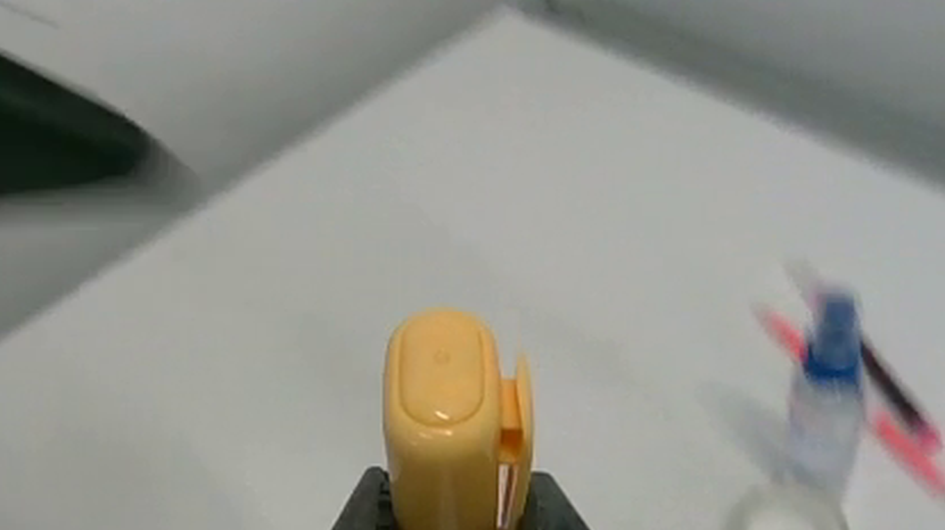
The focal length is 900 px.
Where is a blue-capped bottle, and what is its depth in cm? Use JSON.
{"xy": [830, 406], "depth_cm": 37.0}
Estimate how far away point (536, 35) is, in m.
0.75
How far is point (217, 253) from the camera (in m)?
0.66
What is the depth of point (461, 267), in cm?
59.0
